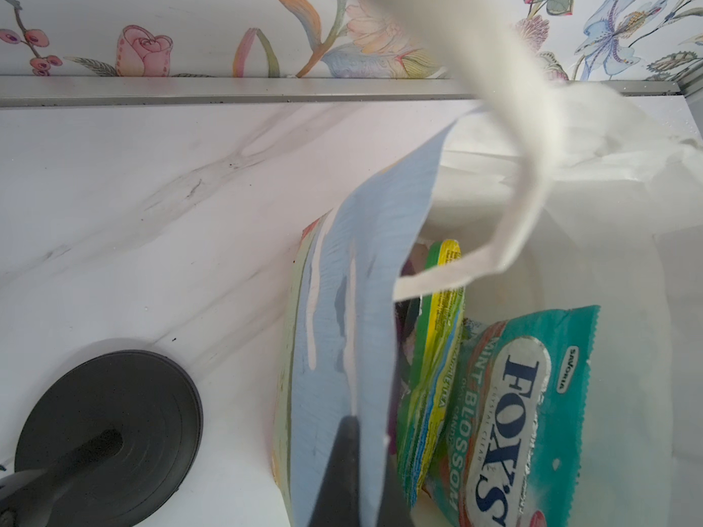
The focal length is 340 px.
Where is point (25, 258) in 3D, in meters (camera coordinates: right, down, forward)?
(-0.253, -0.005, 0.272)

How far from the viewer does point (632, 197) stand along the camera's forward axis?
15.0 cm

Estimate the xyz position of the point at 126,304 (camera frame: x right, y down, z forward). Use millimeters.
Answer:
(-183, 31, 285)

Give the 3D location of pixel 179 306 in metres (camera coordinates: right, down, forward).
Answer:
(-0.146, 0.033, 0.296)

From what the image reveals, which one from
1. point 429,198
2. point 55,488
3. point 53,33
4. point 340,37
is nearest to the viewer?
point 429,198

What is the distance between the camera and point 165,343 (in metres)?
0.289

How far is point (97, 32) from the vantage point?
0.293 m

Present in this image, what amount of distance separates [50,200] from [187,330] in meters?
0.148

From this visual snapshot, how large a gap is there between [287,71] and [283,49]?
0.098 feet

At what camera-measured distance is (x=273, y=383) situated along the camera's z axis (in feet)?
1.004

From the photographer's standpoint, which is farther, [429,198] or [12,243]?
[12,243]

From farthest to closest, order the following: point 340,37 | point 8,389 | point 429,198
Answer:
point 340,37 → point 8,389 → point 429,198

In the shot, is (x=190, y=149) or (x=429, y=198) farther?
(x=190, y=149)

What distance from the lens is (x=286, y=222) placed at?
33.7 centimetres

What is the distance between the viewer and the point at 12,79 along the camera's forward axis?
0.307 m

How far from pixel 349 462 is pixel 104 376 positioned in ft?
0.854

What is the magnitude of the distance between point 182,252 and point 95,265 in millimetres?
64

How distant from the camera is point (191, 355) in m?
0.292

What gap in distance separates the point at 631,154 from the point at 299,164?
0.936ft

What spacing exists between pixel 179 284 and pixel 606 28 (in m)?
0.634

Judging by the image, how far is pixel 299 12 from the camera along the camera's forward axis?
321 mm

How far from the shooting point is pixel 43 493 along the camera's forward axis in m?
0.148

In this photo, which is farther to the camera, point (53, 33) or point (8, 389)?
point (53, 33)
